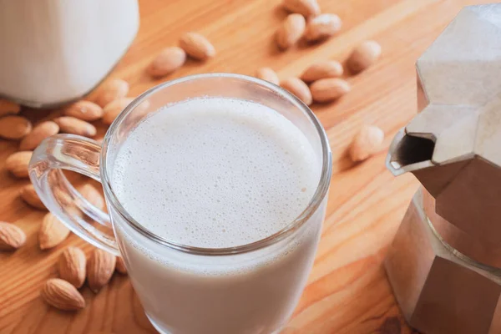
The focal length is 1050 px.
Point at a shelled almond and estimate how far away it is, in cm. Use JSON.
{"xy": [75, 126], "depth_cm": 49.9}
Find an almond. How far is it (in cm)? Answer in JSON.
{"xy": [99, 269], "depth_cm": 45.4}
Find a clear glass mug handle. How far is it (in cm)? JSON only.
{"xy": [66, 192], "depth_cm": 44.0}
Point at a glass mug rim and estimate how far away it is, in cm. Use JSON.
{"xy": [241, 247], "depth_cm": 36.4}
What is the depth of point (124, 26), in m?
0.520
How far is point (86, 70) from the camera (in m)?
0.509
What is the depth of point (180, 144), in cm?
41.1
